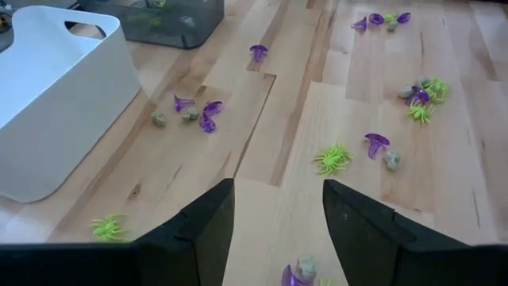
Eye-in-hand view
Query: Sweeping a ruler's edge bottom-to-top across the picture, which object does it meet first, the lime-green spider @ (421,112) or the green spider @ (334,157)?
(A) the green spider (B) the lime-green spider
Result: (A)
Query: Of the lime-green spider @ (421,112) and the green spider @ (334,157), how many sit further right in the photo than the green spider @ (334,157): none or one?
(A) none (B) one
Result: (B)
Query: If I poke the right side of the lime-green spider @ (421,112), as seen in the image, does it move closer to the green spider @ (334,157)?
(A) no (B) yes
Result: (B)
Query: Sliding the small purple trinket @ (378,140) straight sideways out of the frame, which way is the longer trip, right or left?
(A) right (B) left
Result: (B)
Query: For someone facing the lens head-on, which arm, left or right, would have to reach across their body to touch the small purple trinket @ (378,140)?
(A) left (B) right
Result: (B)
